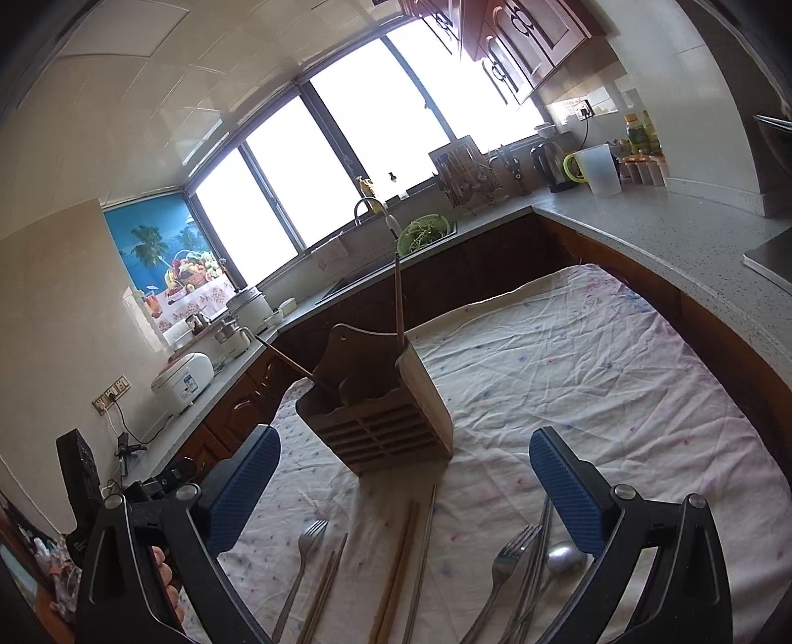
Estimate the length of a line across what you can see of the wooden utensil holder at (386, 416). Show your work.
True size ≈ 18.8 cm
Edge pixels: (326, 350), (430, 459)
Size in pixels = sqrt((430 - 326)^2 + (459 - 350)^2) = 151 px
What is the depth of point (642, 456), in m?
0.20
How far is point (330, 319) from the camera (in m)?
1.52
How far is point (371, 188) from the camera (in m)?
1.71
